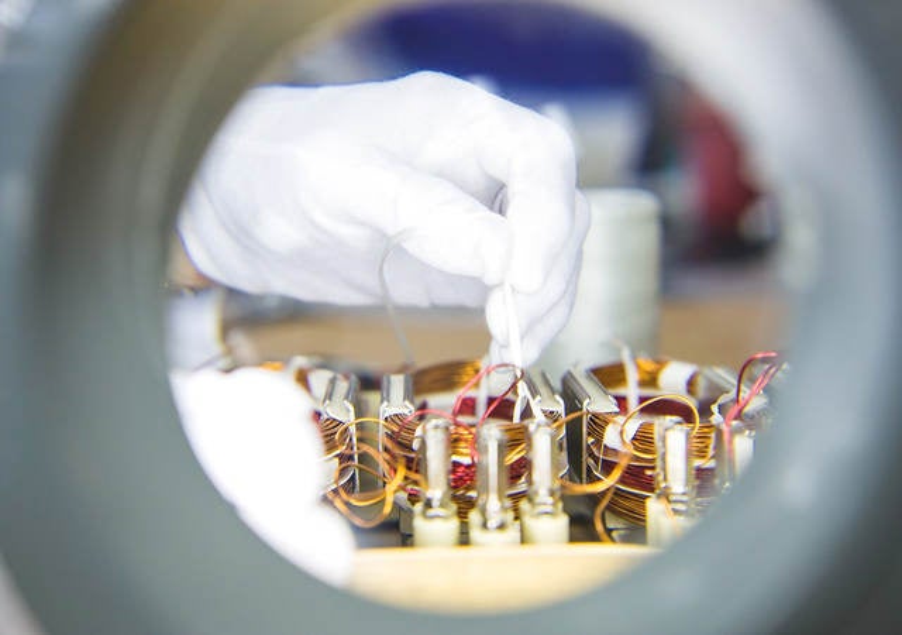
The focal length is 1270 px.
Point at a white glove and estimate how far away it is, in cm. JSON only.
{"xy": [393, 188], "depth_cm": 37.3}
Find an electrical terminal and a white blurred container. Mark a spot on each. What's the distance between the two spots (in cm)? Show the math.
Electrical terminal: at (436, 490), depth ≈ 34.4 cm
White blurred container: at (613, 284), depth ≈ 45.0 cm
Difference across the image ≈ 8.5 cm
Depth difference = 45.0 - 34.4 = 10.6 cm
Straight-line distance = sqrt(difference across the image^2 + depth difference^2) = sqrt(8.5^2 + 10.6^2) = 13.6 cm
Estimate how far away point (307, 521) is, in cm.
33.7
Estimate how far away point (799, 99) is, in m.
0.264
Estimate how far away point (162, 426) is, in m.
0.276
